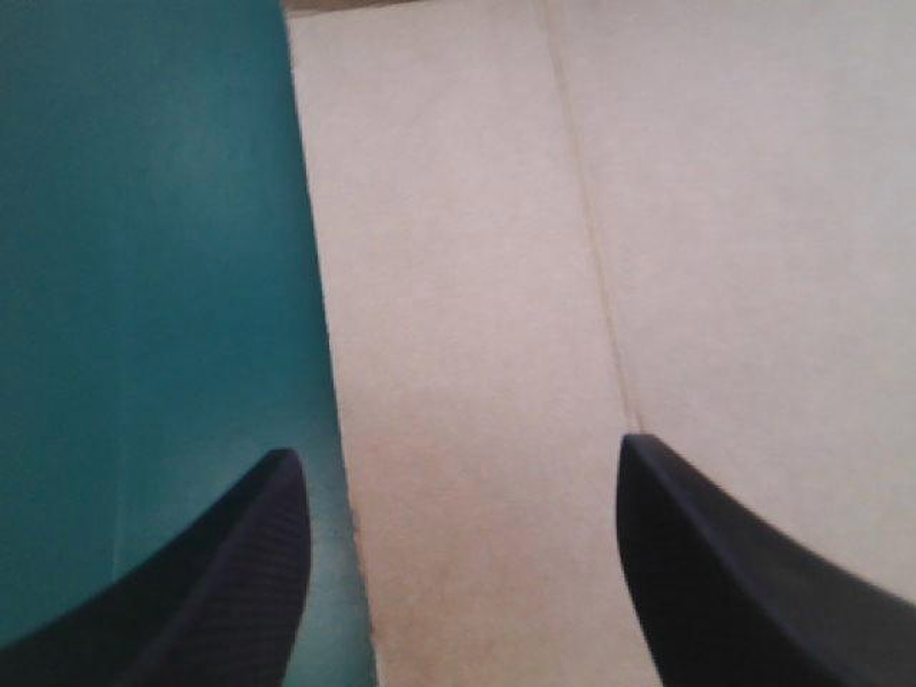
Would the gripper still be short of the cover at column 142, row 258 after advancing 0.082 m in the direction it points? yes
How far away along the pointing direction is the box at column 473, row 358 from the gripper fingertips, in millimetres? 138 mm
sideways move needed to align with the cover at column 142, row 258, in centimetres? left by 12.7 cm
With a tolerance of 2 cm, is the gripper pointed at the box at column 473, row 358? no
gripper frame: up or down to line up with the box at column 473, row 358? down
